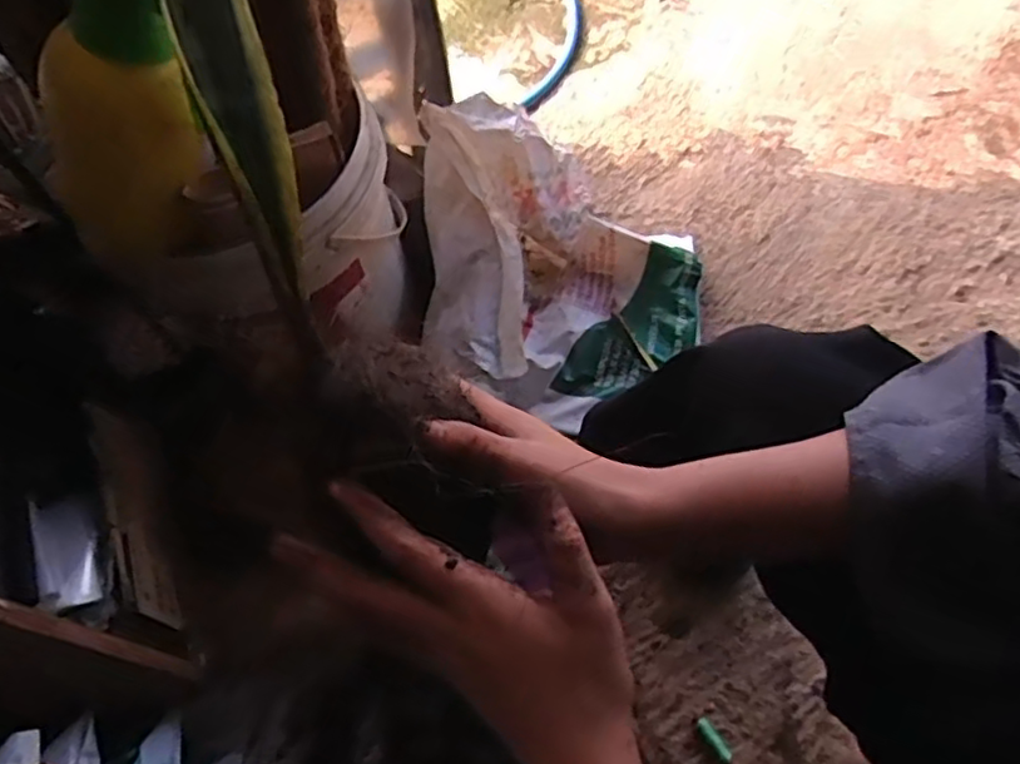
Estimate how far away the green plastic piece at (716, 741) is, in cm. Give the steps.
Endpoints: (697, 718), (732, 763)
Physical span ≈ 6.0 cm
Apparent span = √((732 - 697)² + (763 - 718)²) = 57 px
Focal length ≈ 770 px
Depth = focal length · physical span / apparent span = 770 · 6.0 / 57 = 81.1 cm
